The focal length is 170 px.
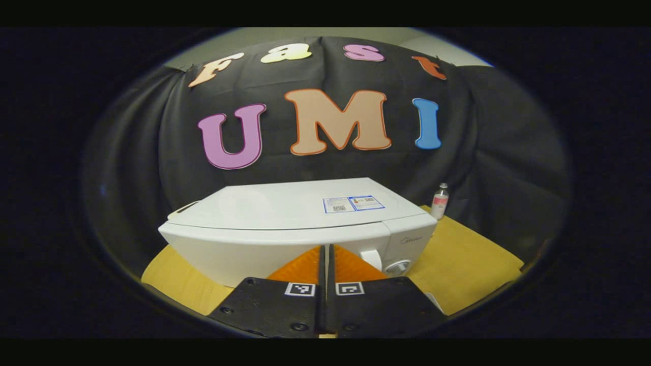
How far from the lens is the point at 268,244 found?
5.64 inches

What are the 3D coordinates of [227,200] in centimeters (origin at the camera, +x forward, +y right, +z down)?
(26.1, -18.1, 3.1)

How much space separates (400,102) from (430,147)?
0.220 m

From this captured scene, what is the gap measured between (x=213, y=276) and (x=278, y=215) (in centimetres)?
18.2

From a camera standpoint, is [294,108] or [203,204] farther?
[294,108]

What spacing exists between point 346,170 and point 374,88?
1.232ft

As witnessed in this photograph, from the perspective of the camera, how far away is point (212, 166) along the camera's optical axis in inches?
20.81

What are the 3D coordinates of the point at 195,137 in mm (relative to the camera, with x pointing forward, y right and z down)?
(489, -547, -231)

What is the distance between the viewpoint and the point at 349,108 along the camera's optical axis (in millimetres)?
503

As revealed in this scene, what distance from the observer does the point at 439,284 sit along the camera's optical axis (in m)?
0.230

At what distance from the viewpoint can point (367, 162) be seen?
1.864 feet

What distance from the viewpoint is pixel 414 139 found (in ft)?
1.679

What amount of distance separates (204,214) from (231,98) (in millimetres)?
535

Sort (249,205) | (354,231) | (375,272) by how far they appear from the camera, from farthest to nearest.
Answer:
(249,205), (354,231), (375,272)

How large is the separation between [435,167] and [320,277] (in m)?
0.628

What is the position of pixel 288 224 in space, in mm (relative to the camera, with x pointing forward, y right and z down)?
(175, -41, 50)

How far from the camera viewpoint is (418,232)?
0.161 m

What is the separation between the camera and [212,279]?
0.190 m

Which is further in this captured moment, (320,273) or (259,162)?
(259,162)

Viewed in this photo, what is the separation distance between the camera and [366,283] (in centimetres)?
7.1

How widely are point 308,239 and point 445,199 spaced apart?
1.846 ft

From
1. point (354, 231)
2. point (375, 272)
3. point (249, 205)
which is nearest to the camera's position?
point (375, 272)
